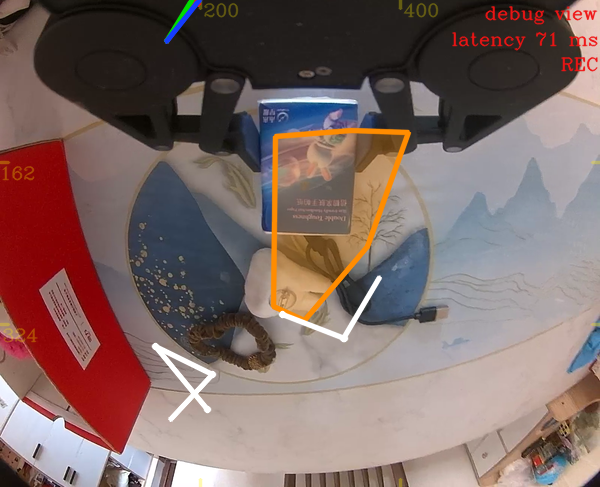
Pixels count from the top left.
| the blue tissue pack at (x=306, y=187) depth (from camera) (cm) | 15 |
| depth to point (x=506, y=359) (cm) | 27 |
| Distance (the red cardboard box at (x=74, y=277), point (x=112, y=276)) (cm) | 4 |
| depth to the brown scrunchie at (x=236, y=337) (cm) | 24 |
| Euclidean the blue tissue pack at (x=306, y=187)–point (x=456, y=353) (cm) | 26 |
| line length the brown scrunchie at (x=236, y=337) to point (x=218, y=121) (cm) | 21 |
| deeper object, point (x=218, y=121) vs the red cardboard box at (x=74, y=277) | red cardboard box at (x=74, y=277) |
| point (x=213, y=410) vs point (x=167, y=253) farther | point (x=213, y=410) |
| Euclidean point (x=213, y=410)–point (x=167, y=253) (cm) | 23 |
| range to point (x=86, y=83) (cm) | 5 |
